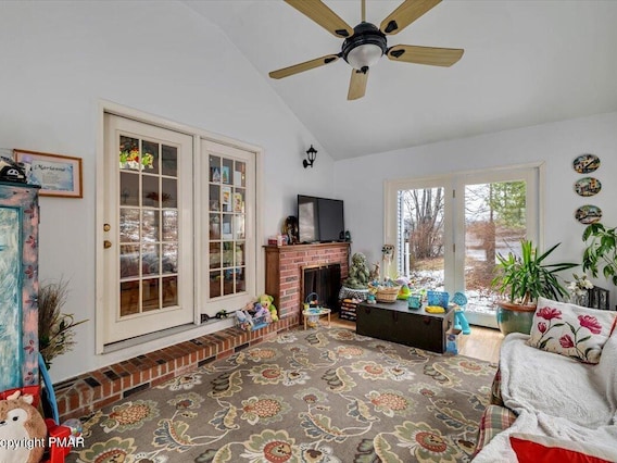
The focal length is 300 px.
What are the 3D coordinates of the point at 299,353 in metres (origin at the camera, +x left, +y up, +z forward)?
(0.10, -1.17, 2.85)

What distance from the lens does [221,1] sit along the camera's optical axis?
2.79m

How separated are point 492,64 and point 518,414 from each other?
9.67 ft

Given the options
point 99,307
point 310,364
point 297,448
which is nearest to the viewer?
point 297,448

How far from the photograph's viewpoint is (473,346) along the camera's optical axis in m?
3.16

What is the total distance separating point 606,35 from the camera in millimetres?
2523

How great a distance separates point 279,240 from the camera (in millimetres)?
3525

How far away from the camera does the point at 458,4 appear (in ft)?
8.19

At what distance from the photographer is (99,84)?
86.6 inches

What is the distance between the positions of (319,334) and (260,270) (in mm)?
1014

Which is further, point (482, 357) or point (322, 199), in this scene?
point (322, 199)

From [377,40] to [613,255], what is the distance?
324 cm

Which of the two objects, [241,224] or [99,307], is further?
[241,224]

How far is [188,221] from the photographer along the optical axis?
2855mm

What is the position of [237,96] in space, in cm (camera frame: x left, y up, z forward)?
(80, 151, 329)

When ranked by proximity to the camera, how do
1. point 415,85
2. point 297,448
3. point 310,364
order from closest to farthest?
point 297,448
point 310,364
point 415,85

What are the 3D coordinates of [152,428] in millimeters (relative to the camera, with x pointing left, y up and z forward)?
(949, -1196, 1753)

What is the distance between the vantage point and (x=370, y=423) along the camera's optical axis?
185 centimetres

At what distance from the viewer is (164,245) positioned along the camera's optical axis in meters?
2.70

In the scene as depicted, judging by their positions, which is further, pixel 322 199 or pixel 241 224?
pixel 322 199

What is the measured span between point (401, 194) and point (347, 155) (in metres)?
1.04

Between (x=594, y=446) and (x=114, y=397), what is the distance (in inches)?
98.6

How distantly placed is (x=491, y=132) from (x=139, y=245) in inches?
162
